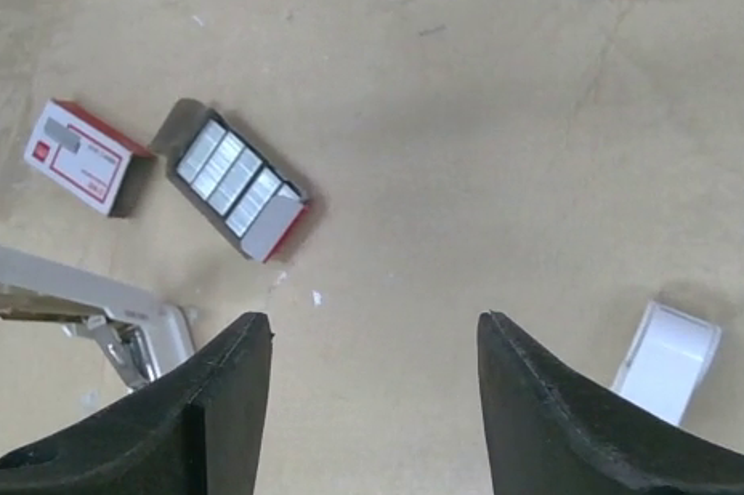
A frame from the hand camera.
> how far ahead along the gripper direction is the white stapler located at x=10, y=285
A rough figure will do.
Approx. 8 cm.
> Where does the white stapler located at x=10, y=285 sit, left or right, with respect to the gripper?
Confirmed: left.
